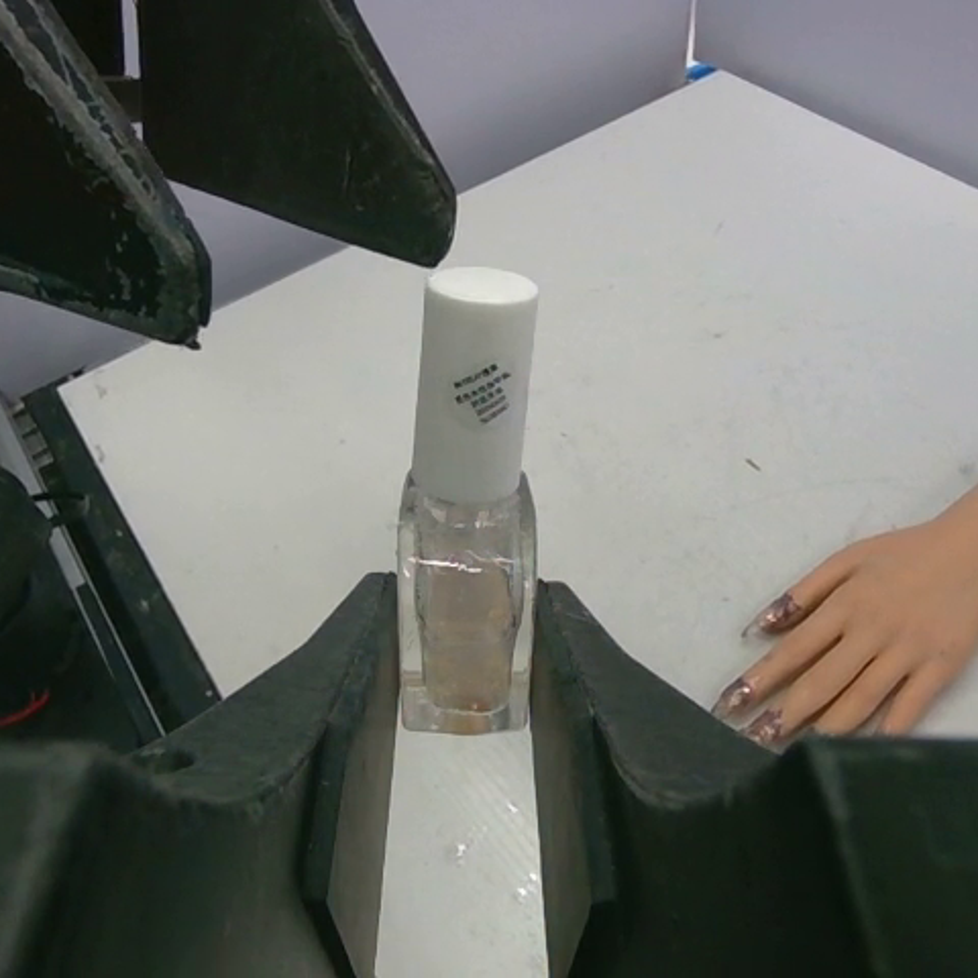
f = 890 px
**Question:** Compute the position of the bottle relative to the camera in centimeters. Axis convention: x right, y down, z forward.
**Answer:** (-0.2, 0.4, 12.2)

